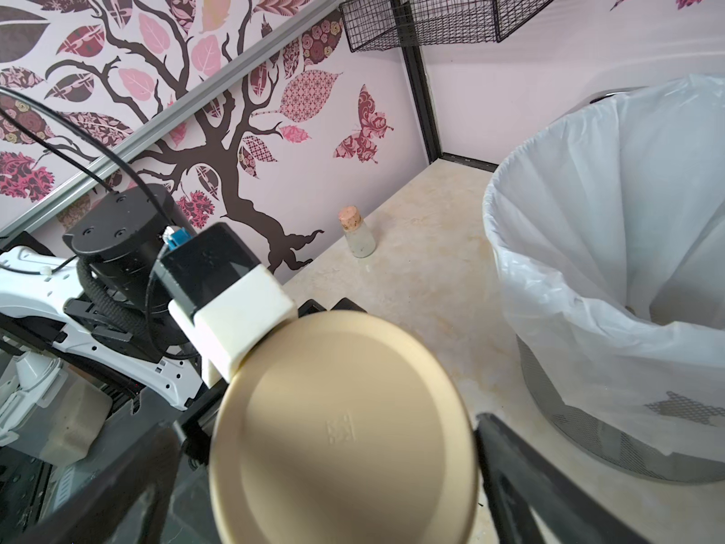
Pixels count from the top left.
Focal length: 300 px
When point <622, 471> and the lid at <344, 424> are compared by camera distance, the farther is point <622, 471>.
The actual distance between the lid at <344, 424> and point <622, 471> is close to 434 mm.
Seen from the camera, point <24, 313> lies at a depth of 324 mm.
